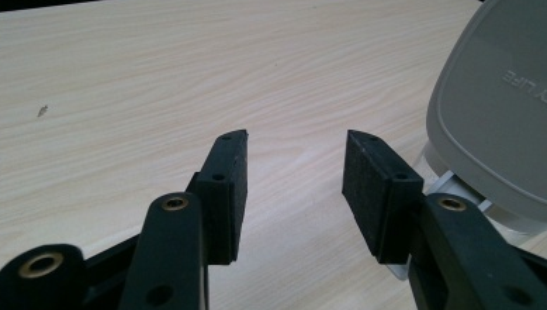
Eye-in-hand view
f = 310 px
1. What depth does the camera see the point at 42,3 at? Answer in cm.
131.9 cm
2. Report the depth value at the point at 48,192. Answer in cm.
22.2 cm
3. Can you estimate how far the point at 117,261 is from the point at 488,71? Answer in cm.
13.3 cm
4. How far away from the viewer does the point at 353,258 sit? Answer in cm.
20.7 cm
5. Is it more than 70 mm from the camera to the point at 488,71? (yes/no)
yes
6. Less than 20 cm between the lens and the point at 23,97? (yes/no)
no
